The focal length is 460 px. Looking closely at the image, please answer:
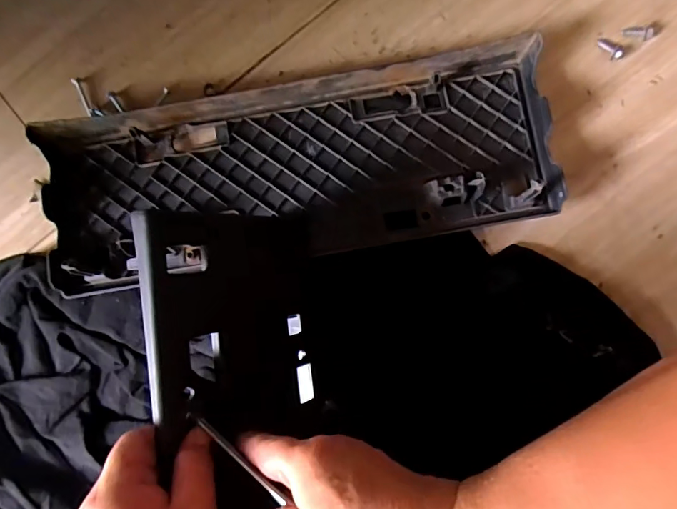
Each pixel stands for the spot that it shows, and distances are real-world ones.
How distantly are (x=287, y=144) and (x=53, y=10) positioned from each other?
28.3 cm

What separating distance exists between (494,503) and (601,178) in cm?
37.0

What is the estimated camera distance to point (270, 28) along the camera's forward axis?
1.517 feet

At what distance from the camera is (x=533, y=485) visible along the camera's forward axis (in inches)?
7.16

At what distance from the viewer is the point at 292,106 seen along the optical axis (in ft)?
1.458

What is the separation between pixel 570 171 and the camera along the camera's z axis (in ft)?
1.471

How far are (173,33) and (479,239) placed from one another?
371mm

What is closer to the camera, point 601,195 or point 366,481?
point 366,481

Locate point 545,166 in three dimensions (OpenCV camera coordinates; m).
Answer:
(0.189, -0.081, 0.419)

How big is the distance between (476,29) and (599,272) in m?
0.265

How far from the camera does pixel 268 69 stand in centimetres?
45.8

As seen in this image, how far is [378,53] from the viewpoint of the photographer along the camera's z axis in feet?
1.488

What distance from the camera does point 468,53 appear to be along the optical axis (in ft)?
1.361

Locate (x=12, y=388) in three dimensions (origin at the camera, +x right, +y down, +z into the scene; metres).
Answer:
(-0.313, 0.128, 0.439)

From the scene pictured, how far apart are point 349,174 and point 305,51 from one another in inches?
5.43

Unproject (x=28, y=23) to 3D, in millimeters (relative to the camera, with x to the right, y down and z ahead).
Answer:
(-319, -238, 471)

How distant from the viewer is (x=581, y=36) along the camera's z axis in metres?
0.450

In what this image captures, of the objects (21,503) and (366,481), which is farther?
(21,503)

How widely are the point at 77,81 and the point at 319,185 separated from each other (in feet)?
0.884

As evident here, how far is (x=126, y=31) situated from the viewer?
465 millimetres

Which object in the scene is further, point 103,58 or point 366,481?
point 103,58
